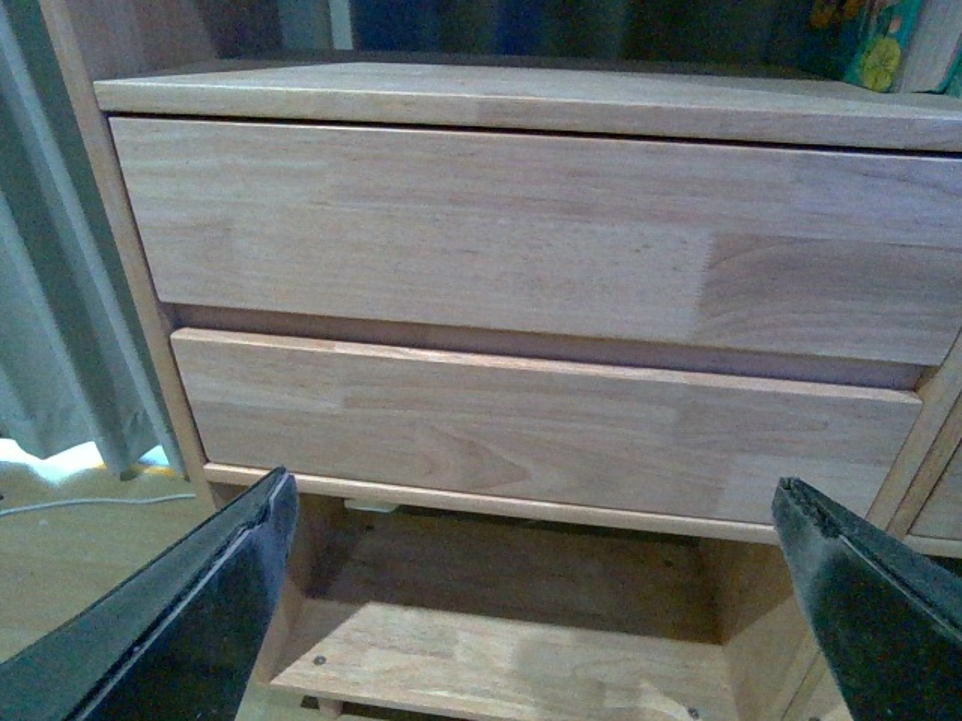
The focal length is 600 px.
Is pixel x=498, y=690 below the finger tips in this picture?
Yes.
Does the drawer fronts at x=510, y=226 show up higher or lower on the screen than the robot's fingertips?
The drawer fronts at x=510, y=226 is higher in the picture.
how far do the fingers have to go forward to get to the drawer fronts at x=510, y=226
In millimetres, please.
Still 284 mm.
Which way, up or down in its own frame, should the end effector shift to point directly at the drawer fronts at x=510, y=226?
Move the gripper down.
